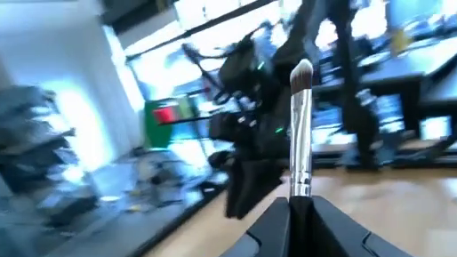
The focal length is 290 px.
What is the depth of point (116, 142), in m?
4.038
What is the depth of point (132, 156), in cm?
420.1
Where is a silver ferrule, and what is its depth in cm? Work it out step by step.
Position in the image: (300, 101)
Edge pixels: (300, 92), (300, 195)
Size in pixels = 195 − 92 = 103 px
Physical size ≈ 3.7 cm
Distance from the camera = focal length × physical size / size in pixels = 290 × 3.7 / 103 = 10.4 cm
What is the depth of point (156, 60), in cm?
387.1
